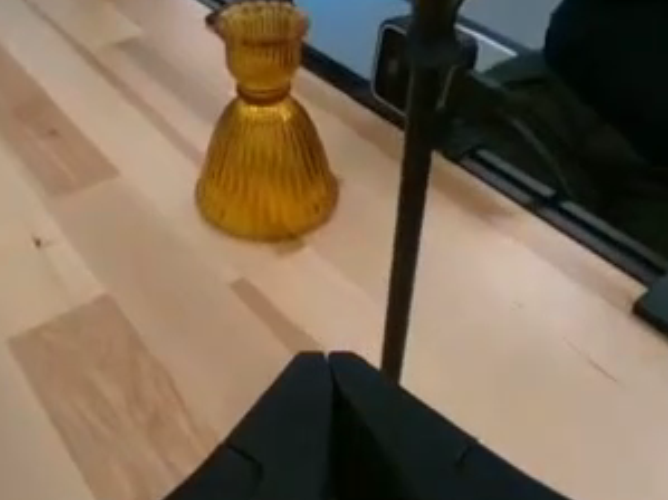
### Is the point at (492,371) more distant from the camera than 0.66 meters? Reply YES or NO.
NO.

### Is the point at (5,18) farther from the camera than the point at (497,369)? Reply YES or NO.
YES.

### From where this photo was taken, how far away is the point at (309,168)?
Maybe 0.343 meters.

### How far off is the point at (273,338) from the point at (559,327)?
Approximately 0.119 meters.

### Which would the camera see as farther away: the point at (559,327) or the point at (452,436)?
Looks like the point at (559,327).

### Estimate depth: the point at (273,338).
Around 0.299 meters.

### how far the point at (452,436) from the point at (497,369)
approx 0.222 meters

